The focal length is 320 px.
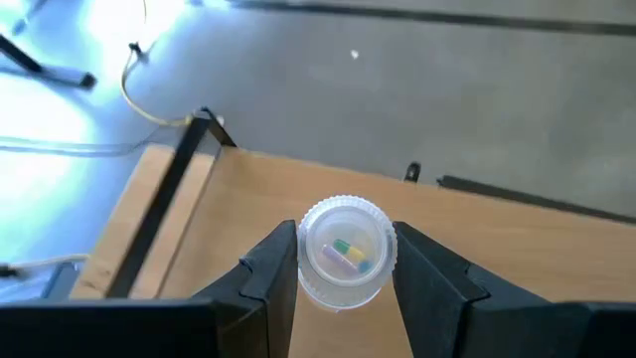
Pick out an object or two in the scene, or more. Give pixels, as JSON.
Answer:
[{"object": "clear bottle", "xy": [346, 248]}]

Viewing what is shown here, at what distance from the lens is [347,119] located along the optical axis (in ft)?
4.45

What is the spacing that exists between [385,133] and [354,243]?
1.24 m

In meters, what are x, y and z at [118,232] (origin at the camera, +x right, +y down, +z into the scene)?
(-0.218, 0.055, 0.346)

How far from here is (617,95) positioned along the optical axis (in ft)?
3.95

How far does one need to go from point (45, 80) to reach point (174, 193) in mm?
2263

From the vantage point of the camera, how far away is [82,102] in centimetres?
166.4

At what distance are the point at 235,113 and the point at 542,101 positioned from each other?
4.182ft

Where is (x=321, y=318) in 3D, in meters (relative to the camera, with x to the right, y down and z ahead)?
(0.001, 0.068, 0.159)

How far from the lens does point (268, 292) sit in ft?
0.20

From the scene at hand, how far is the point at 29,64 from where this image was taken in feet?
5.80

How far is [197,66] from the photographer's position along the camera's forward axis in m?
1.64

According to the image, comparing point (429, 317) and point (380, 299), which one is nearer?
point (429, 317)

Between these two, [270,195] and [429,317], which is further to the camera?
[270,195]

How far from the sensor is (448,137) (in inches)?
48.92

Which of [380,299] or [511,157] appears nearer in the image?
[380,299]

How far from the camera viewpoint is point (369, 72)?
4.742 ft

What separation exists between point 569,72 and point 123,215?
1.60 m
